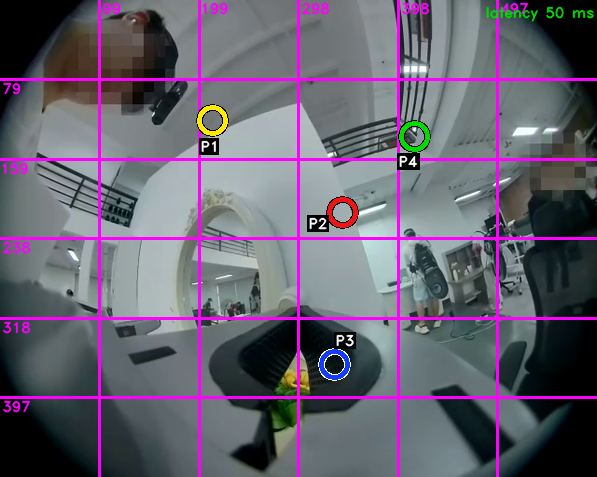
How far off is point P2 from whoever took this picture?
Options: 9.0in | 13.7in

13.7in

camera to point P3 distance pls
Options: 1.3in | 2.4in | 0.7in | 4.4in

2.4in

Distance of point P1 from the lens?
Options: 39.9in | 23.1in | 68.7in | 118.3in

118.3in

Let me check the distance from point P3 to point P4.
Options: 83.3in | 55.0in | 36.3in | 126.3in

126.3in

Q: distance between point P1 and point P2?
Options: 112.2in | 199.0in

199.0in

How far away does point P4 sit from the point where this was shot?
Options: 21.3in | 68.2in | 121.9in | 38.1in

68.2in

